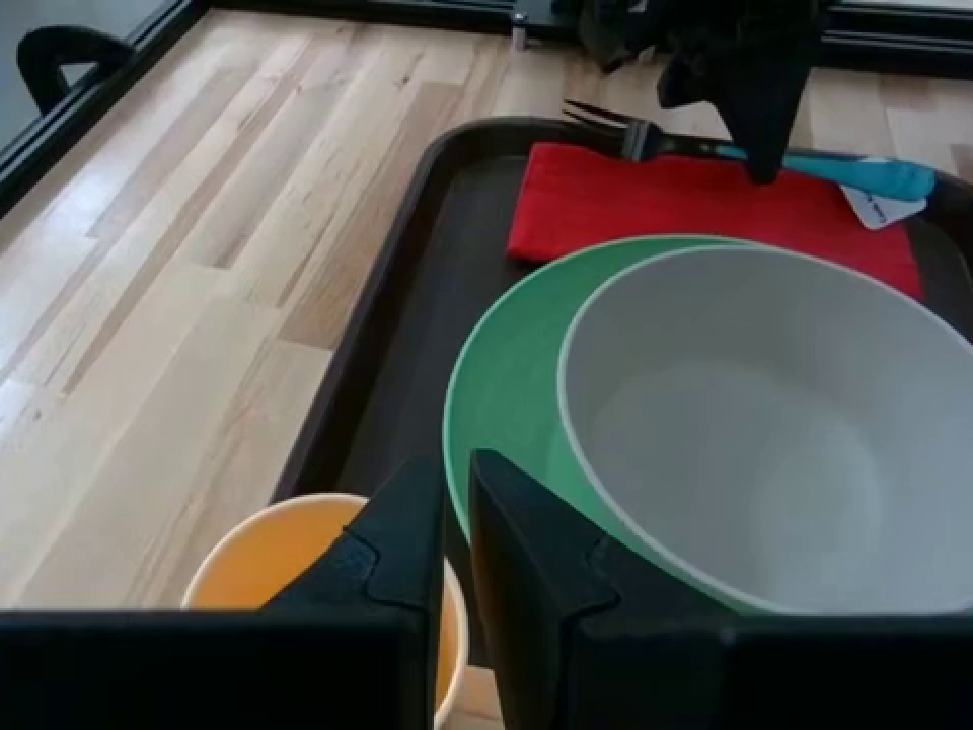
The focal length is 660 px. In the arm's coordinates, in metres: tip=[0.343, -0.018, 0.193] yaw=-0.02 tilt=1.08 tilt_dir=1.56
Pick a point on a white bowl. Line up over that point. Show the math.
White bowl: pixel (801, 436)
Going straight down, the gripper lands at: (454, 674)
Gap right in the image ≈ 0.171 m
Gap up in the image ≈ 0.122 m
Image right, in the arm's axes = (cos(yaw), sin(yaw)) = (cos(-0.02), sin(-0.02)) = (1.000, -0.020)
Image up, in the arm's axes = (-sin(yaw), cos(yaw)) = (0.020, 1.000)
Move = gap right · image right + gap up · image up = 0.171 · (1.000, -0.020) + 0.122 · (0.020, 1.000) = (0.173, 0.119) m
Goal = tip + move = (0.343, -0.018) + (0.173, 0.119) = (0.516, 0.101) m
Distance to move = √(0.173² + 0.119²) = 0.210 m
Already lined up (within 0.02 m)? 0.210 ≥ 0.02, so no
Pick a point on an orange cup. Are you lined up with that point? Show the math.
Orange cup: pixel (266, 550)
Going straight down, the gripper lands at: (454, 674)
Gap right in the image ≈ -0.060 m
Gap up in the image ≈ 0.043 m
Image right, in the arm's axes = (cos(yaw), sin(yaw)) = (cos(-0.02), sin(-0.02)) = (1.000, -0.020)
Image up, in the arm's axes = (-sin(yaw), cos(yaw)) = (0.020, 1.000)
Move = gap right · image right + gap up · image up = -0.060 · (1.000, -0.020) + 0.043 · (0.020, 1.000) = (-0.059, 0.044) m
Goal = tip + move = (0.343, -0.018) + (-0.059, 0.044) = (0.284, 0.026) m
Distance to move = √((-0.059)² + 0.044²) = 0.074 m
Lined up (within 0.02 m)? 0.074 ≥ 0.02, so no
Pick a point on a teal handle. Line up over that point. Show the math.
Teal handle: pixel (892, 179)
Going straight down, the gripper lands at: (454, 674)
Gap right in the image ≈ 0.283 m
Gap up in the image ≈ 0.292 m
Image right, in the arm's axes = (cos(yaw), sin(yaw)) = (cos(-0.02), sin(-0.02)) = (1.000, -0.020)
Image up, in the arm's axes = (-sin(yaw), cos(yaw)) = (0.020, 1.000)
Move = gap right · image right + gap up · image up = 0.283 · (1.000, -0.020) + 0.292 · (0.020, 1.000) = (0.289, 0.286) m
Goal = tip + move = (0.343, -0.018) + (0.289, 0.286) = (0.632, 0.268) m
Distance to move = √(0.289² + 0.286²) = 0.407 m
Already lined up (within 0.02 m)? 0.407 ≥ 0.02, so no
